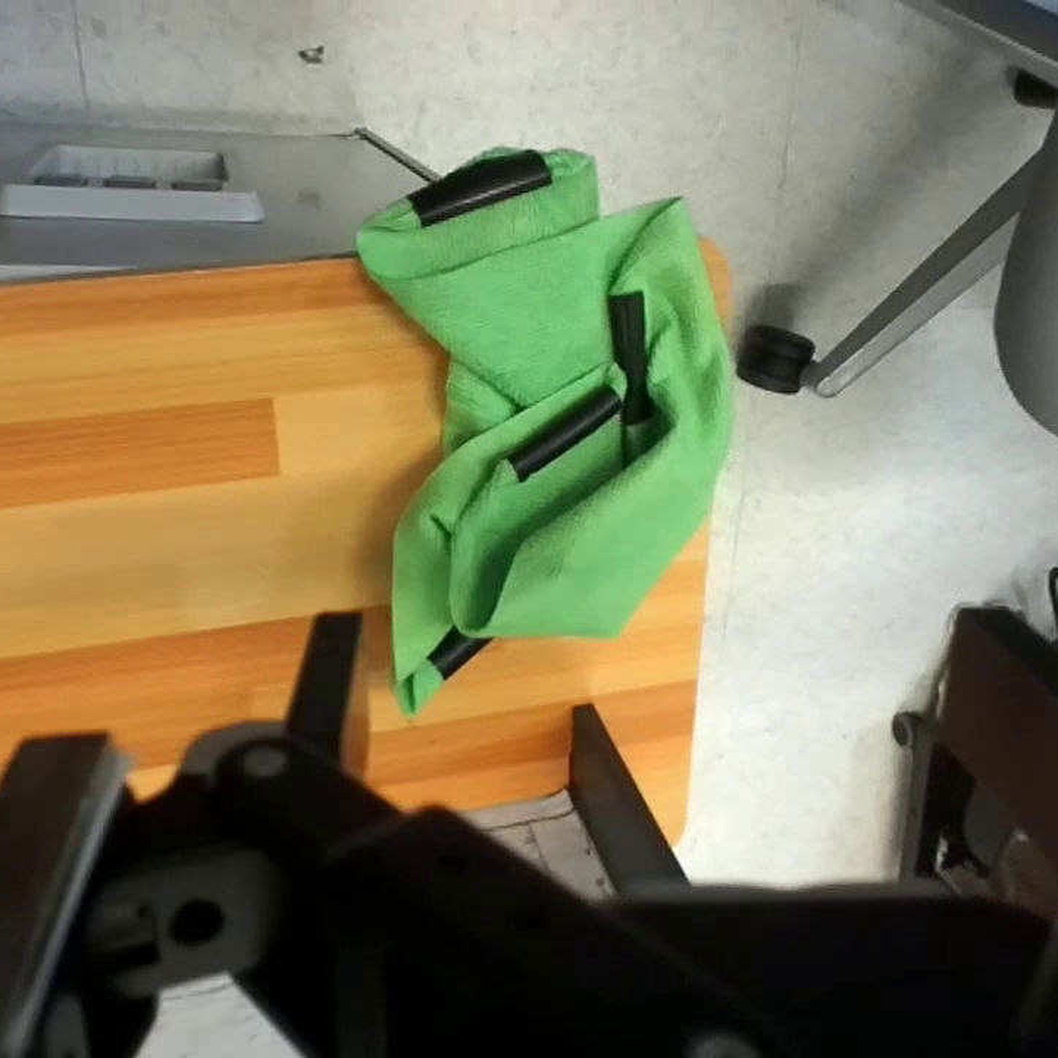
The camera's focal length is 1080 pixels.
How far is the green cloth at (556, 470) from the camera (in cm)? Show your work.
True span ≈ 16.2 cm
Edge pixels: (533, 191), (571, 634)
Span in pixels = √((571 − 533)² + (634 − 191)²) = 445 px
Depth = focal length × true span / span in pixels = 1080 × 16.2 / 445 = 39.3 cm
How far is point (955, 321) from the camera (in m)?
1.098
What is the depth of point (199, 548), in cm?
41.5
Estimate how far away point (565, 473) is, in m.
0.405
